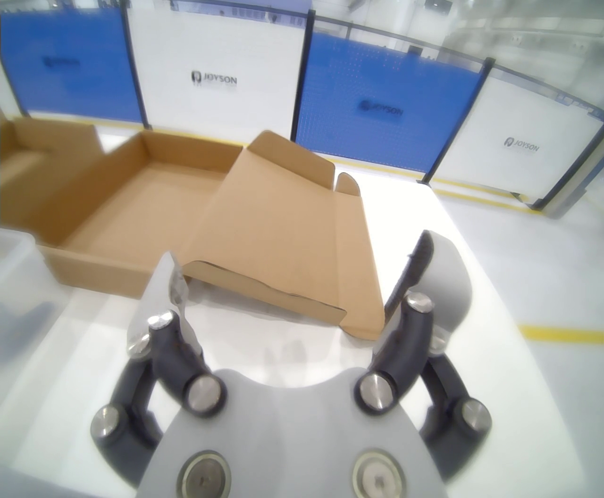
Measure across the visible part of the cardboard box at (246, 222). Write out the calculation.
Real size ≈ 48.5 cm
Edges: (60, 189), (370, 244)
Apparent size = √((370 − 60)² + (244 − 189)²) = 315 px
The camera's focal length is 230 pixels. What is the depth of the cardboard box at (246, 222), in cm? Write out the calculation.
Distance = focal length × real size ÷ apparent size = 230 × 48.5 ÷ 315 = 35.4 cm
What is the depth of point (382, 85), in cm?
188.3
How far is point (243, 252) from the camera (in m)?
0.291
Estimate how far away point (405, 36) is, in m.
1.652
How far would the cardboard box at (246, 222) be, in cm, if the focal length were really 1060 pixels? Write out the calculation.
Distance = focal length × real size ÷ apparent size = 1060 × 48.5 ÷ 315 = 163.2 cm
